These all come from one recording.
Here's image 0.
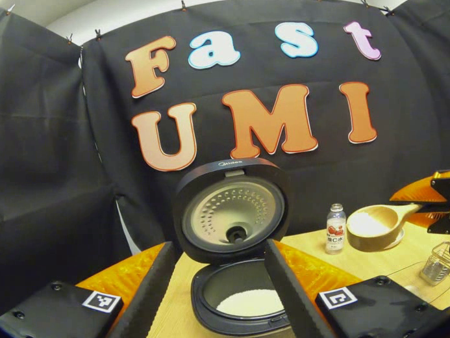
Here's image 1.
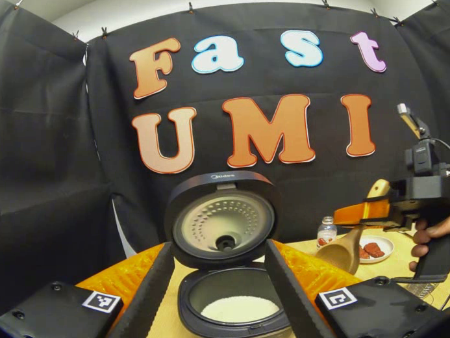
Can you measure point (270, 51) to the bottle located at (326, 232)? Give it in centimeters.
82.5 centimetres
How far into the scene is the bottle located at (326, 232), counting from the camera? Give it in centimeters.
59.1 centimetres
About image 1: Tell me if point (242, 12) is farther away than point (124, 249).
no
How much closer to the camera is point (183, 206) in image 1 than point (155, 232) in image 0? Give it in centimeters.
66.2 centimetres
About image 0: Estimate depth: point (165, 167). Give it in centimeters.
88.2 centimetres
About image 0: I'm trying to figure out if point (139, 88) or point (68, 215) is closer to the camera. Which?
point (68, 215)
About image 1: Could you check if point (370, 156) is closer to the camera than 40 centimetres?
no
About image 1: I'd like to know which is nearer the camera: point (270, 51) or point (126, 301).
point (126, 301)
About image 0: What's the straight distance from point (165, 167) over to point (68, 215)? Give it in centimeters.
49.3 centimetres
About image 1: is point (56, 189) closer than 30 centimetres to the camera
no
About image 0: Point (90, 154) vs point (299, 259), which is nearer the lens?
point (299, 259)
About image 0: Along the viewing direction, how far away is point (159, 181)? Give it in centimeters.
91.5 centimetres
